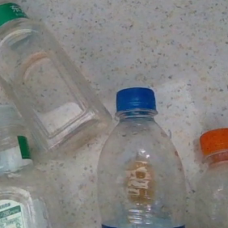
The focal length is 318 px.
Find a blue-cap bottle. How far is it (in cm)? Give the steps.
Position in the image: (137, 178)
Edge pixels: (97, 177), (184, 176)
Size in the image = √((184 − 97)² + (177 − 176)²) = 87 px
Actual size ≈ 6.1 cm
Depth = focal length × actual size ÷ size in the image = 318 × 6.1 ÷ 87 = 22.3 cm
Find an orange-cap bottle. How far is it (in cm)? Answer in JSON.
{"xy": [225, 198], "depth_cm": 20.4}
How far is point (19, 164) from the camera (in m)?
0.236
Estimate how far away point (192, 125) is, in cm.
26.5
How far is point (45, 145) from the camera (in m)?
0.222
